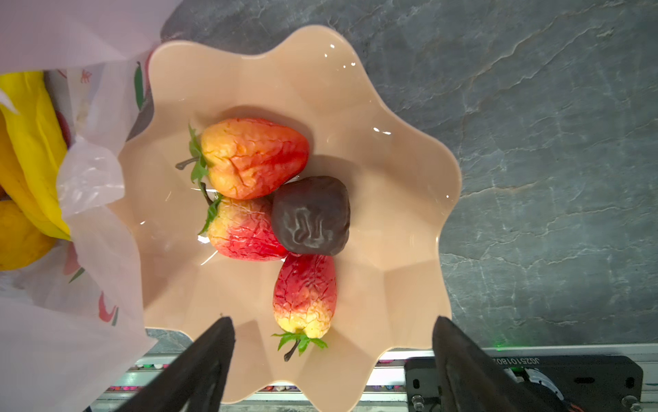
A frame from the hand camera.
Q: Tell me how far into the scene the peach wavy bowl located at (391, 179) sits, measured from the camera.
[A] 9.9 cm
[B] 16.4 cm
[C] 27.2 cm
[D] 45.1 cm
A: [B] 16.4 cm
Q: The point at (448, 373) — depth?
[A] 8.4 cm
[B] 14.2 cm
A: [A] 8.4 cm
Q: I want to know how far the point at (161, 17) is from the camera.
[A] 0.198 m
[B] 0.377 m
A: [A] 0.198 m
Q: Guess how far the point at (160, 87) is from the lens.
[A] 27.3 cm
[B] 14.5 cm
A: [B] 14.5 cm
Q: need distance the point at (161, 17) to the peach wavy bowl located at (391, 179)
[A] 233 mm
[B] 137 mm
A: [A] 233 mm
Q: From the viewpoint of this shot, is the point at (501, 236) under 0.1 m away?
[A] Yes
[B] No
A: [B] No
